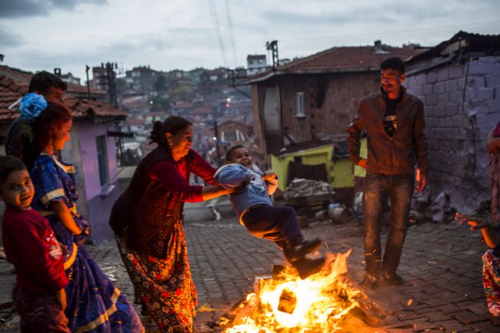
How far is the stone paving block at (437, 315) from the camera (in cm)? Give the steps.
Edge pixels: (425, 316), (446, 316)
Real size ≈ 19.4 cm
Size in pixels = 446 - 425 = 21 px
Focal length ≈ 400 px
Distance = focal length × real size / size in pixels = 400 × 19.4 / 21 = 369.5 cm
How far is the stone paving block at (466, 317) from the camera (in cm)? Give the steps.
Edge pixels: (451, 315), (484, 319)
Real size ≈ 28.5 cm
Size in pixels = √((484 - 451)² + (319 - 315)²) = 33 px
Distance = focal length × real size / size in pixels = 400 × 28.5 / 33 = 345.5 cm
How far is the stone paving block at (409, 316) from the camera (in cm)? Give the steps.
Edge pixels: (397, 316), (422, 315)
Real size ≈ 22.0 cm
Size in pixels = √((422 - 397)² + (316 - 315)²) = 25 px
Distance = focal length × real size / size in pixels = 400 × 22.0 / 25 = 352.0 cm
